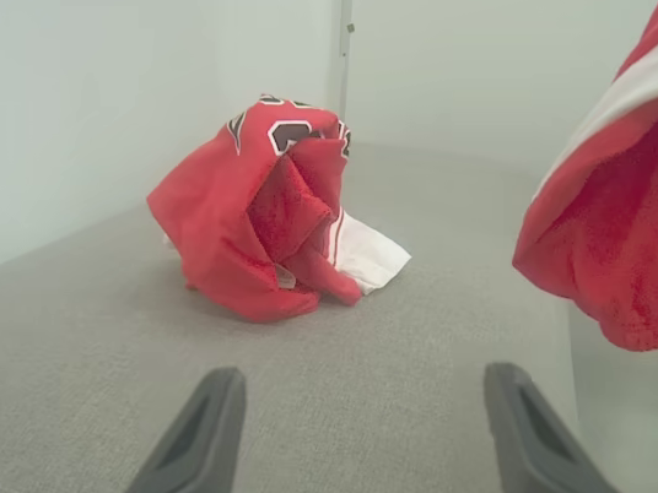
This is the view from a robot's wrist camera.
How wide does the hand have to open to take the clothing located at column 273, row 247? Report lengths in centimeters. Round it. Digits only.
12
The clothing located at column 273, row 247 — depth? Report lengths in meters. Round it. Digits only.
0.42
